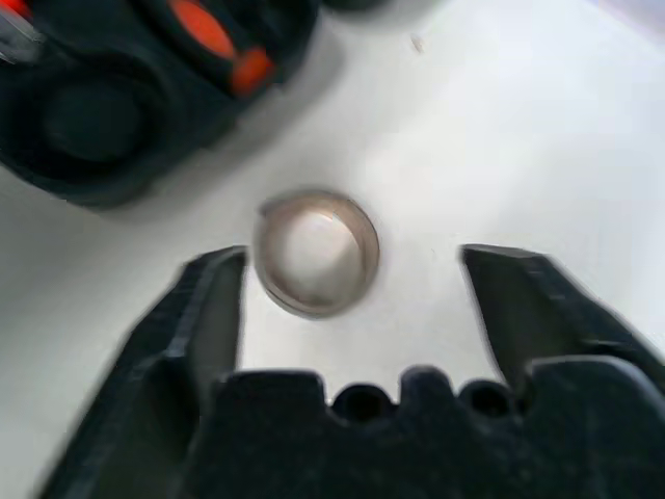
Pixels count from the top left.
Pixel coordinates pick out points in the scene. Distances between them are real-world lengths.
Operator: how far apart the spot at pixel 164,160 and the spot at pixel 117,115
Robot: approximately 0.03 meters
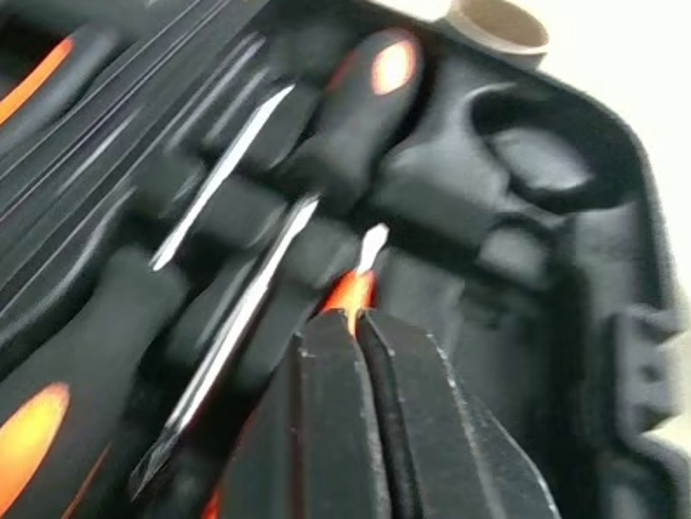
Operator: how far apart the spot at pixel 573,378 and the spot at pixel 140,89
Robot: approximately 0.13 meters
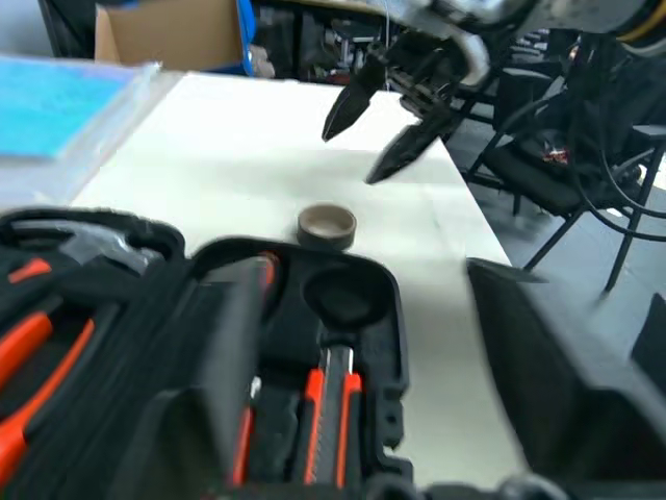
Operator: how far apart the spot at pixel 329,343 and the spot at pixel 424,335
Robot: approximately 0.07 meters
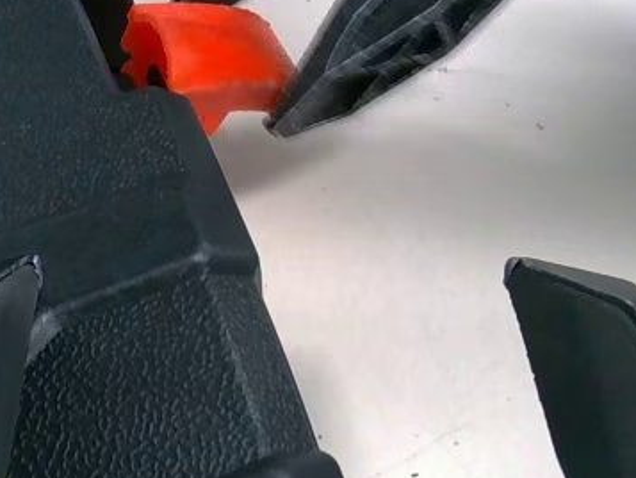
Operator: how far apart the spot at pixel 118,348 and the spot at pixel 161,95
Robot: approximately 0.05 meters
